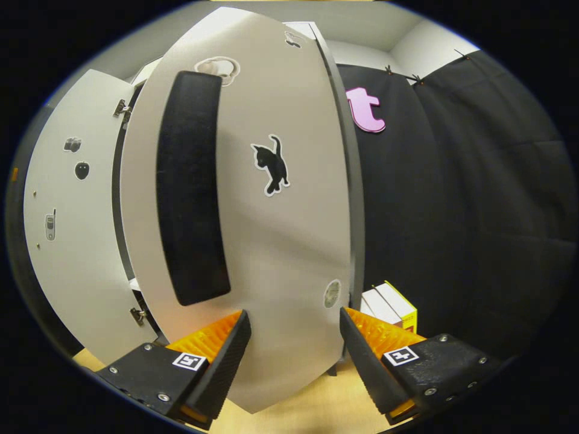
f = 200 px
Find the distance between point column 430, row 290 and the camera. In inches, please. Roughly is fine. 27
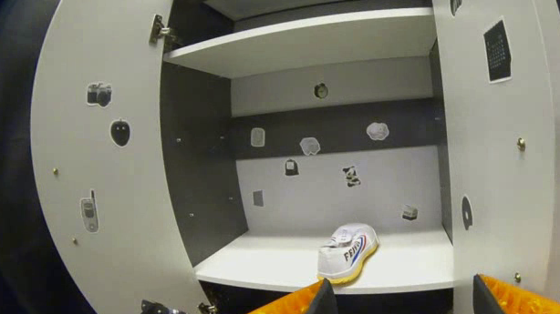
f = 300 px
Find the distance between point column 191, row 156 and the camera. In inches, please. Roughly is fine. 23
